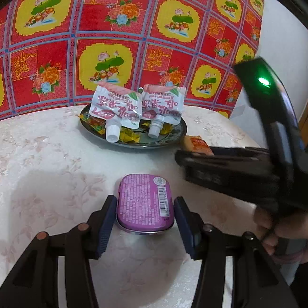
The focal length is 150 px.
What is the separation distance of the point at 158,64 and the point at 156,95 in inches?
5.73

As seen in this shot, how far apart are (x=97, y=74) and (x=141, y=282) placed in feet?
1.110

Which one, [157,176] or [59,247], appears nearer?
[59,247]

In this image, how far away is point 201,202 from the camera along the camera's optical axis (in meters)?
0.151

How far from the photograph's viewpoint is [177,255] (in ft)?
0.333

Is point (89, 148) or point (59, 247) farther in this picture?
point (89, 148)

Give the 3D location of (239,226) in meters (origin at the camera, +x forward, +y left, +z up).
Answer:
(0.134, -0.103, -0.083)

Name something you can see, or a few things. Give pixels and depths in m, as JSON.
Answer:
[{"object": "purple tin", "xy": [144, 203], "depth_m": 0.111}]

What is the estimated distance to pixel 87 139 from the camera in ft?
0.615

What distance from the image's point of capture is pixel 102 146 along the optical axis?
18.4 cm

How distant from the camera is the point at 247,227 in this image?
0.133 meters

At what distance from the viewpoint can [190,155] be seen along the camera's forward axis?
14.9cm

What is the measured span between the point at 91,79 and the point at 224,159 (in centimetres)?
28.8

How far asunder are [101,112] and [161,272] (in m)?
0.179

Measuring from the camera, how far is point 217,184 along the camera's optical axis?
0.310ft

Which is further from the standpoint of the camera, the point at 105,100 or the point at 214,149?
the point at 214,149

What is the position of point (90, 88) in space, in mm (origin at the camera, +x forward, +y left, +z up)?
(269, 134, 144)

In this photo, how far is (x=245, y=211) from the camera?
5.98 inches
